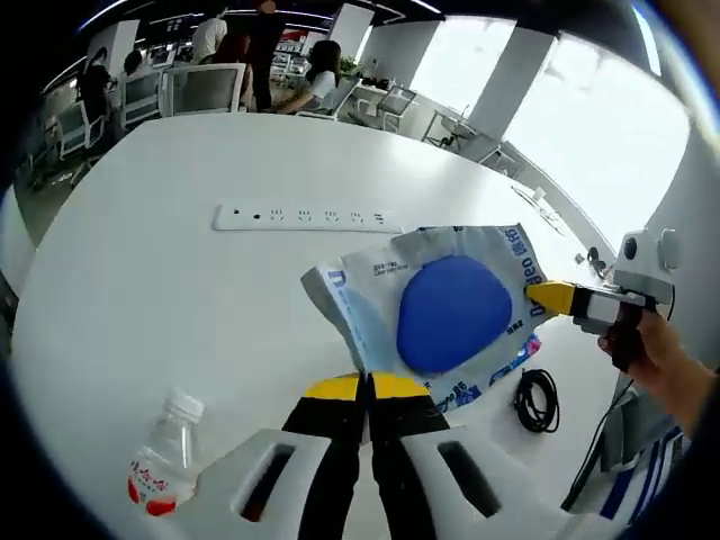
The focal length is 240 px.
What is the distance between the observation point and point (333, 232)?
338mm

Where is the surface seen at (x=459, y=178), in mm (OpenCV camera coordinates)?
(320, -310, 736)

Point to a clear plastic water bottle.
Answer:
[163, 465]

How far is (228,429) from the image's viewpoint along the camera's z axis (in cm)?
14.0

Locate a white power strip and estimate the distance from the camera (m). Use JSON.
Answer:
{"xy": [302, 216], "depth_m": 0.339}

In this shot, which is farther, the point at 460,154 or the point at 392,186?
the point at 460,154

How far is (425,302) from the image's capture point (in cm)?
15.3

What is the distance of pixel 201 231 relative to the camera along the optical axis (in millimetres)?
259

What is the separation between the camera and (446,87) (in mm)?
2660

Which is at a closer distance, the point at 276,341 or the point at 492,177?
the point at 276,341

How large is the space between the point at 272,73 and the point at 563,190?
3.283 metres

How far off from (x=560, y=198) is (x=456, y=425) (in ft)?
7.693

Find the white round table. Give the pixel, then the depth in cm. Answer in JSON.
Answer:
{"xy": [169, 281], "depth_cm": 19.9}

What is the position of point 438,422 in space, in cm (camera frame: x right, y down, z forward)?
(2.4, 5.2, 6.5)

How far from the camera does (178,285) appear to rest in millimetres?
203

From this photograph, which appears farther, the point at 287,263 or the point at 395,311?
the point at 287,263

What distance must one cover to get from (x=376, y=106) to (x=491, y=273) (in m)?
3.040

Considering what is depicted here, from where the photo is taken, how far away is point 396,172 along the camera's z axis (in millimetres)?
565

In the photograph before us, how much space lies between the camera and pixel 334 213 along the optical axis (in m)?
0.368

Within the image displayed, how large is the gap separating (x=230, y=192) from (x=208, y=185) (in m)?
0.052
